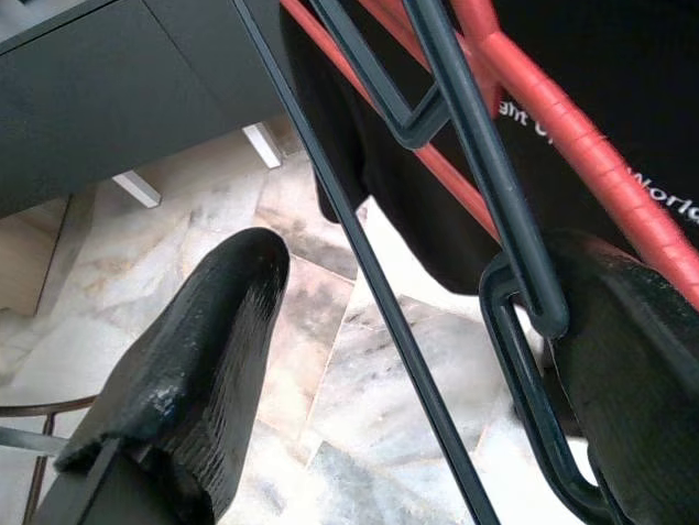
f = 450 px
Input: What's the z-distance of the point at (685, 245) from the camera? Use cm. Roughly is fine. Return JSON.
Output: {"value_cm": 8}
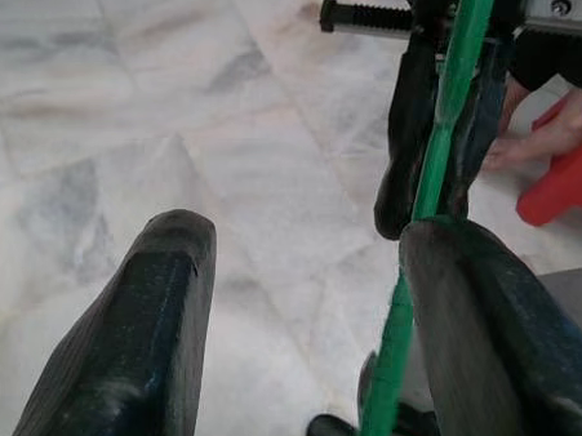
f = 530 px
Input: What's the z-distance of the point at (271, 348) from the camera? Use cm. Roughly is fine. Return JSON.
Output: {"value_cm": 87}
